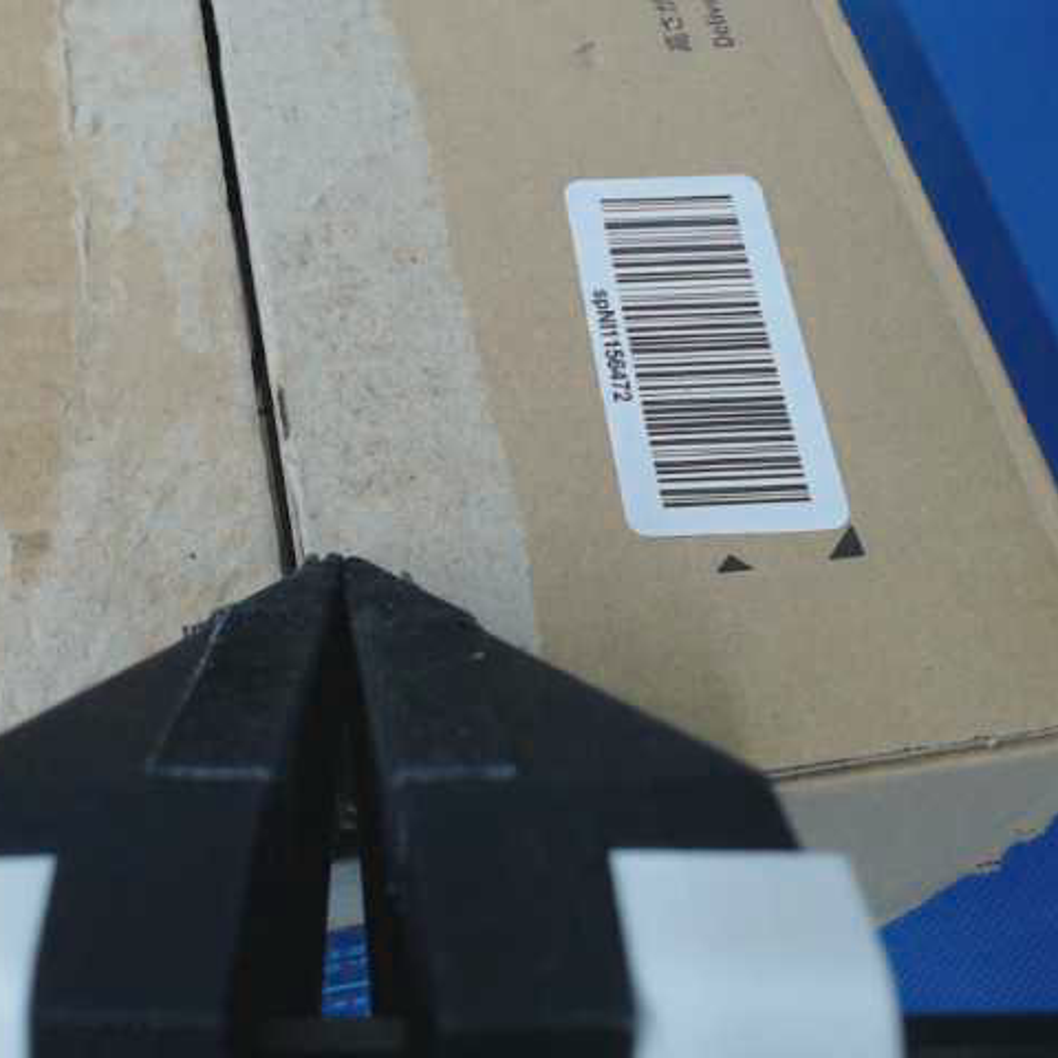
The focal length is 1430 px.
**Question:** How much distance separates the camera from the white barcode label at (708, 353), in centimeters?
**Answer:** It's roughly 18.0 cm from the lens.

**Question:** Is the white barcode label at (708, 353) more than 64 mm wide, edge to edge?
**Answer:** no

